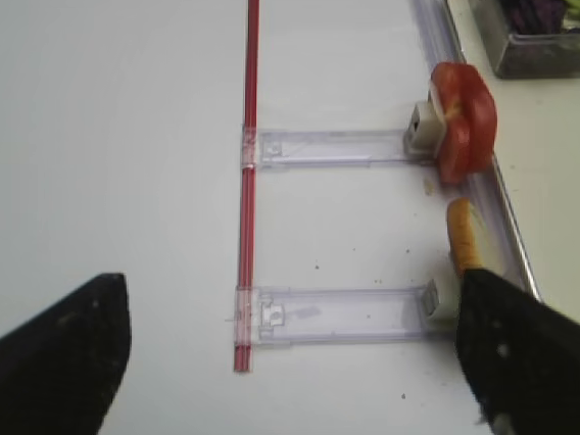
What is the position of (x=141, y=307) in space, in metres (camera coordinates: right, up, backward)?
(-0.100, -0.060, -0.341)

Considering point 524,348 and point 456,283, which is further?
point 456,283

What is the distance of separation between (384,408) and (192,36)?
1.197ft

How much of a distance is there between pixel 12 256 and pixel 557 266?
382 mm

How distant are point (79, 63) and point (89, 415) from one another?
1.402 feet

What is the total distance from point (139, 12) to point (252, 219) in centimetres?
26.7

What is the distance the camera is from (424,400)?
0.310 meters

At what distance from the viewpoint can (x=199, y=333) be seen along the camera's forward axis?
0.332 m

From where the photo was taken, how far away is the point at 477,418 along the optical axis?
0.305m

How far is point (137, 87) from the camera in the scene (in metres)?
0.441

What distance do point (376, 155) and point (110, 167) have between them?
0.213 metres

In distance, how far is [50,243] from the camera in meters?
0.367

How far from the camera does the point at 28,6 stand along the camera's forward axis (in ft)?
1.635

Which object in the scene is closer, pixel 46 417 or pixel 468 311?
pixel 46 417

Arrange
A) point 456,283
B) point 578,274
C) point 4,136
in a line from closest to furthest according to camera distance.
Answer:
point 456,283 < point 578,274 < point 4,136

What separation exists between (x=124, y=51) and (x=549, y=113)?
0.382 meters

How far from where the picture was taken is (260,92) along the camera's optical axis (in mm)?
436

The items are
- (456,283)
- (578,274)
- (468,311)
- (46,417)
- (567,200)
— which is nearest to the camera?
(46,417)

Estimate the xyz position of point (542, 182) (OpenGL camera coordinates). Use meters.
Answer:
(0.193, 0.027, -0.383)

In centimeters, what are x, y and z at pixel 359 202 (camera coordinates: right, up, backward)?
(5.3, 1.1, -37.9)

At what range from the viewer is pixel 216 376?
1.048 feet

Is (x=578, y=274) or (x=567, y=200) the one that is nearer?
(x=578, y=274)

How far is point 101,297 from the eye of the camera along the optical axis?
0.345ft
